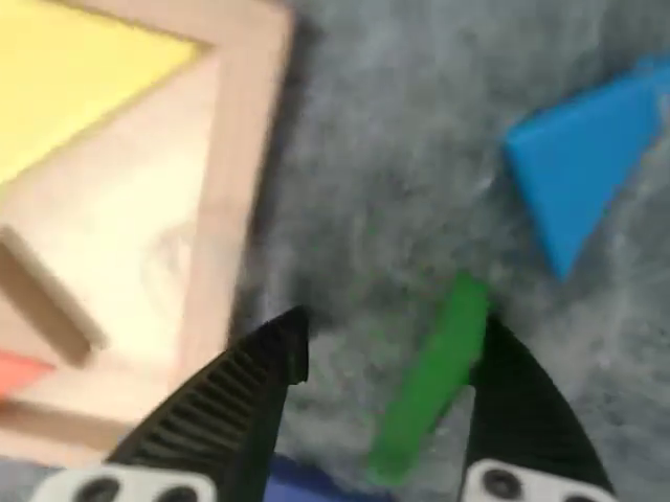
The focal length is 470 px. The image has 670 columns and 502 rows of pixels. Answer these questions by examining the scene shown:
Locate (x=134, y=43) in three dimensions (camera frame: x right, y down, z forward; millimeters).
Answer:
(-37, -39, 92)

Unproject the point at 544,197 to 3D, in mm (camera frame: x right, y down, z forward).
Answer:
(44, -10, 98)

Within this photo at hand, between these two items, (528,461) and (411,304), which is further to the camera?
(411,304)

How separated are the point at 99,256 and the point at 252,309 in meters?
0.04

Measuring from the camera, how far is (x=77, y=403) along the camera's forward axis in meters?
0.13

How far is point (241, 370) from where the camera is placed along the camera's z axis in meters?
0.10

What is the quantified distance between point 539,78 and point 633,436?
103 millimetres

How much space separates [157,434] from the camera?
86mm

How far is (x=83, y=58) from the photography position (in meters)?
0.09

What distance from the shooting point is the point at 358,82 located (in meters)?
0.10

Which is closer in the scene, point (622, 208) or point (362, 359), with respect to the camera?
point (622, 208)

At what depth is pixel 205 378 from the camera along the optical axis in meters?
0.10

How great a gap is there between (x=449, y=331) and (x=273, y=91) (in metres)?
0.07

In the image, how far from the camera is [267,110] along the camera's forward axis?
9.4cm

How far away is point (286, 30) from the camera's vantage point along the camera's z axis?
8.8 centimetres

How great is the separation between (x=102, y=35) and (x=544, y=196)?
93 mm

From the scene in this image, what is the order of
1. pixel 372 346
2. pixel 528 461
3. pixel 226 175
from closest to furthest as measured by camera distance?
pixel 528 461
pixel 226 175
pixel 372 346
